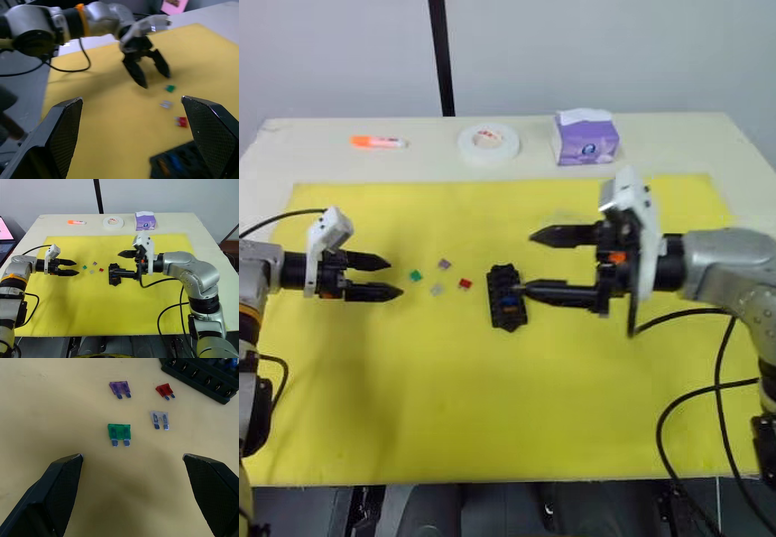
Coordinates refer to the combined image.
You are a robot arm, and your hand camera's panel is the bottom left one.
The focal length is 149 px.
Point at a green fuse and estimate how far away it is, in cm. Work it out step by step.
Location: (119, 432)
Opposite edges: (108, 435), (130, 435)
Apparent size = 130 - 108 = 22 px
Physical size ≈ 1.8 cm
Depth = focal length × physical size / apparent size = 149 × 1.8 / 22 = 12.2 cm
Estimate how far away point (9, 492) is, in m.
0.09
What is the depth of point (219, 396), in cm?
18.4
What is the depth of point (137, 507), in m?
0.10
